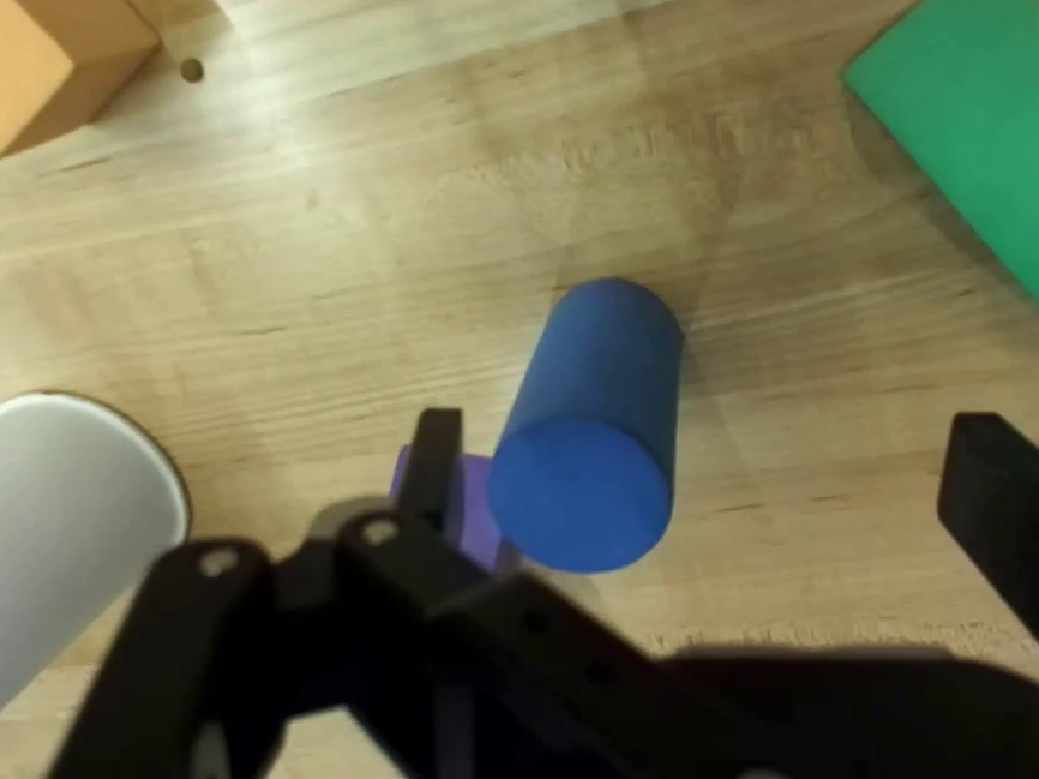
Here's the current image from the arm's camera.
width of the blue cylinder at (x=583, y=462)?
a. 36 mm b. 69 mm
a
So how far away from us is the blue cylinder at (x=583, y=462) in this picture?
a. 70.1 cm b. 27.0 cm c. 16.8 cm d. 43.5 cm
c
